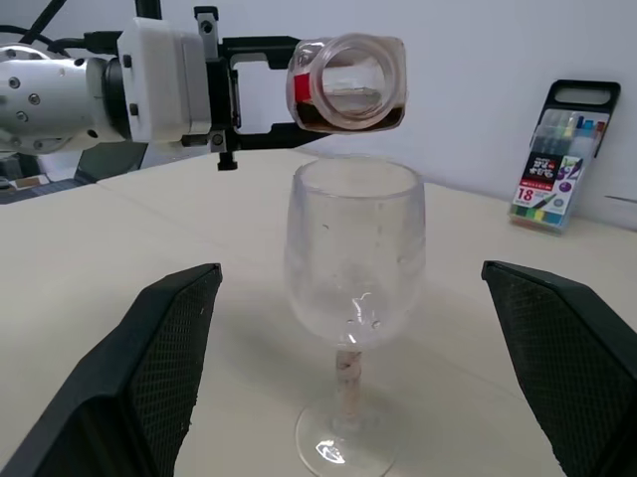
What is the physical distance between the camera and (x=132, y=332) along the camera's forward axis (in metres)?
0.07

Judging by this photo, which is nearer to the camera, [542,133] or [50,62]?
[50,62]

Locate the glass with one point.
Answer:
[355, 249]

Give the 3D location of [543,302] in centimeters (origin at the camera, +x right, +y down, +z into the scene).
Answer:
(4.6, 1.3, 7.8)

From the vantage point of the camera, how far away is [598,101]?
495 millimetres

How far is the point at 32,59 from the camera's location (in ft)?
0.67

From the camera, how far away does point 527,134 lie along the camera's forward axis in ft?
1.87

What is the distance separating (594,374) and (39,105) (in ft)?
0.83

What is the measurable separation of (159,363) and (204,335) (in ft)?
0.07

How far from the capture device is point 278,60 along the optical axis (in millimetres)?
221

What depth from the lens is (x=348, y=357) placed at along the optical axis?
0.726ft

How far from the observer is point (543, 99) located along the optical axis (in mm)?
543

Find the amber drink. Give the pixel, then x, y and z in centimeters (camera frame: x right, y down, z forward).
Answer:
(323, 118), at (0.5, -5.5, 17.9)

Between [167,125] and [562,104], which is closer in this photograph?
[167,125]

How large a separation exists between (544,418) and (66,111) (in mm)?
241

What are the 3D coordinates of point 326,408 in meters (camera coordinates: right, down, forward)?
(0.010, 0.118, 0.273)

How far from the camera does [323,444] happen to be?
0.25m

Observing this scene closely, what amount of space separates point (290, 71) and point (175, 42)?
0.171ft
